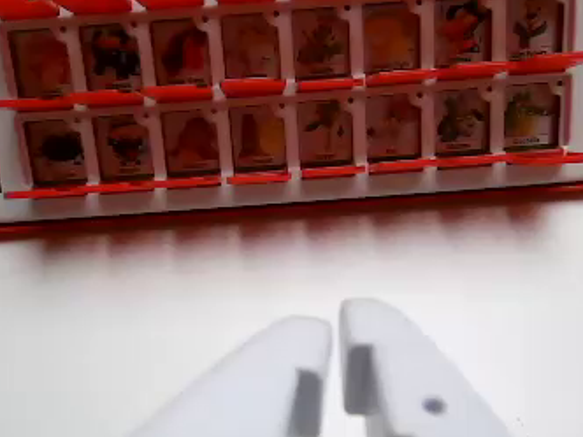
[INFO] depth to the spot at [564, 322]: 10in
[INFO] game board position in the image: [274, 34]
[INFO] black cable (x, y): not visible
